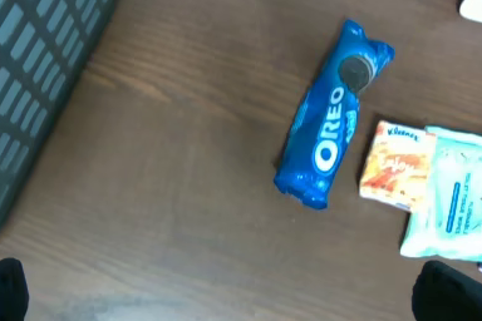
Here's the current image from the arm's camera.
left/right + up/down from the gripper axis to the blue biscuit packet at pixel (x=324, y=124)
right 0.10 m; down 0.08 m
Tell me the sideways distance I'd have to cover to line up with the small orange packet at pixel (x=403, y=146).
right 0.17 m
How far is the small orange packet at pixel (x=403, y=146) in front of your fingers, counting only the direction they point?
0.26 m
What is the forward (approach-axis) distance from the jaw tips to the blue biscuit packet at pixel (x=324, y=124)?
0.28 m
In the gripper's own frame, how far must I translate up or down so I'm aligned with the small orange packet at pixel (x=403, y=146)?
down 0.10 m
